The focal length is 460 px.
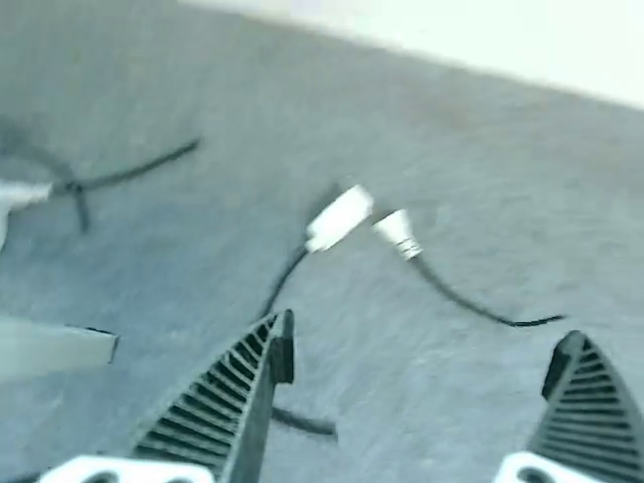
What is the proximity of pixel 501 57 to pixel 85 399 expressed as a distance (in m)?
0.499

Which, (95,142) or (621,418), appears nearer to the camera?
(621,418)

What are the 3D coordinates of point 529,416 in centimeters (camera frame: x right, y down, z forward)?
(15.2, 12.9, 33.1)

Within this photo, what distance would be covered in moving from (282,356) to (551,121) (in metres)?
0.439

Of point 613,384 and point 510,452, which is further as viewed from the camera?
point 510,452

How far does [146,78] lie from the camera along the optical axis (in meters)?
0.479

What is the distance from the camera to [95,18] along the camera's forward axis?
20.50 inches

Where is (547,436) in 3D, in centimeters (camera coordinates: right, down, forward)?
(4.1, 3.6, 8.3)

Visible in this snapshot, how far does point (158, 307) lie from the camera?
0.366 meters

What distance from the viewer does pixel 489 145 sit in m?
0.440

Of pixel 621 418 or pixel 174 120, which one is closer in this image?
pixel 621 418

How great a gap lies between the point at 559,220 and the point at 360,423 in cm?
24.5

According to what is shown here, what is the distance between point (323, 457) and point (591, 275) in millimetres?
260

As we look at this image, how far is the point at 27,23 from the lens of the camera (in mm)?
517

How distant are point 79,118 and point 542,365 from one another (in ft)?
1.547

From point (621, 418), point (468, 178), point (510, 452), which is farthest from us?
point (468, 178)

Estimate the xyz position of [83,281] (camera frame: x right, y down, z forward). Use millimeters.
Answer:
(-193, 36, 377)

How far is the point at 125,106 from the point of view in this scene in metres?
0.462

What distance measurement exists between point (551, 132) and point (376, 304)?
0.251 metres

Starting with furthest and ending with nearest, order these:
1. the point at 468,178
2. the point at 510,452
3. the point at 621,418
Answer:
the point at 468,178 → the point at 510,452 → the point at 621,418

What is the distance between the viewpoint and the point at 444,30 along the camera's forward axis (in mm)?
481

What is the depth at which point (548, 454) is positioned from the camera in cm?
7.9

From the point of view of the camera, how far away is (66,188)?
41.9 cm
